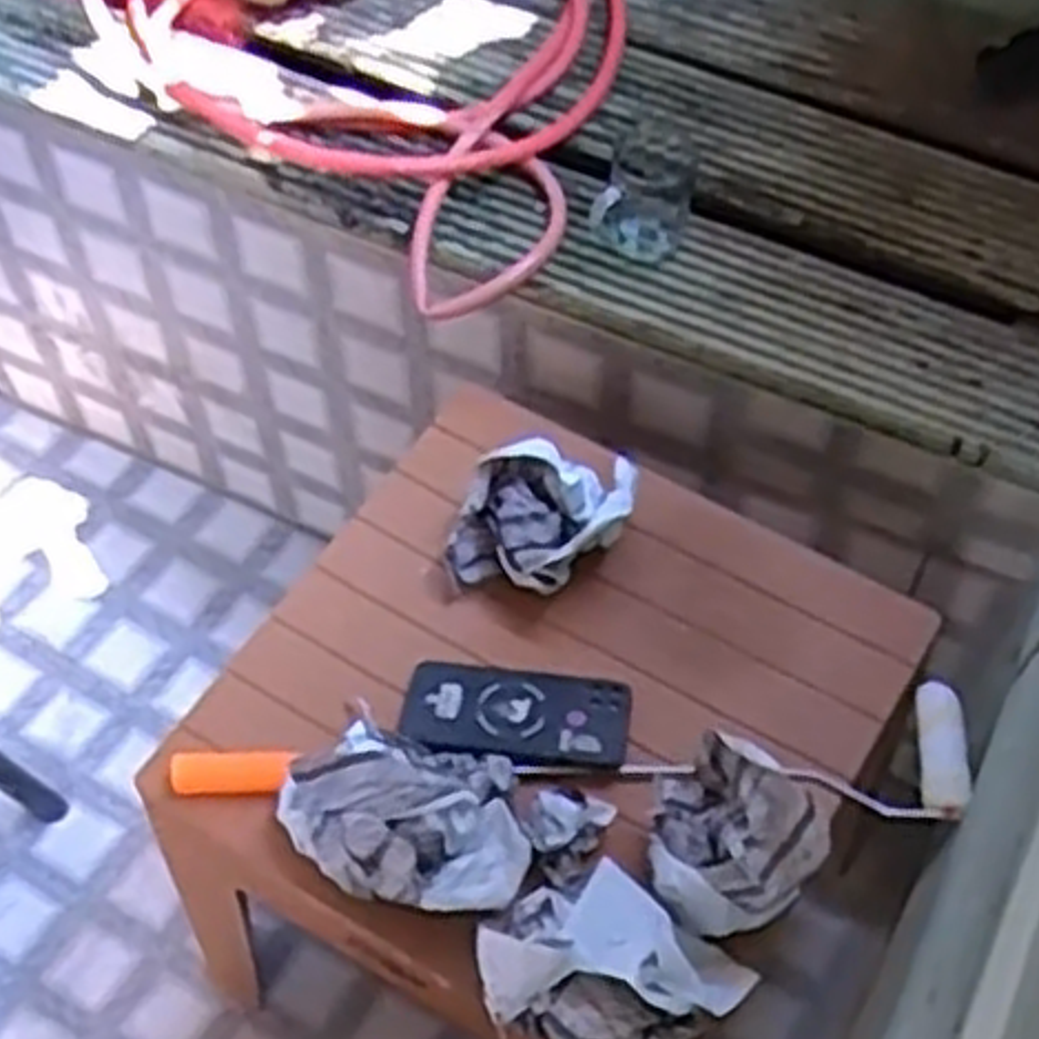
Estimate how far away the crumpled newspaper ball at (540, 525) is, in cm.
112.8
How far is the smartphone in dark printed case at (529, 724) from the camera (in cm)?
107.5
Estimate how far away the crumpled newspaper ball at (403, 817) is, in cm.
98.1
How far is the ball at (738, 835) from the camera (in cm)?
97.0
